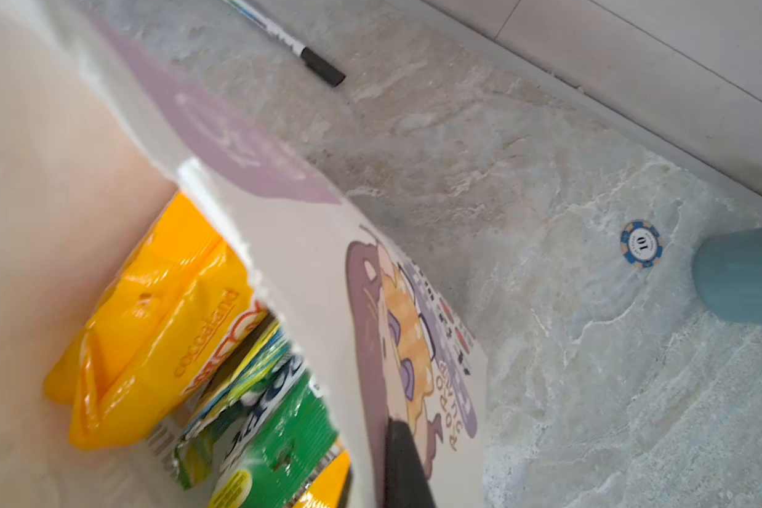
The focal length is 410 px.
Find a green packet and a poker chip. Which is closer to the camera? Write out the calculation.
Green packet: pixel (283, 443), depth: about 22.1 cm
Poker chip: pixel (640, 235), depth: about 38.2 cm
Depths: 22.1 < 38.2
Answer: green packet
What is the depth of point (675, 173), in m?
0.400
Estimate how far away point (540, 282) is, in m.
0.366
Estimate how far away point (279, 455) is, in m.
0.220
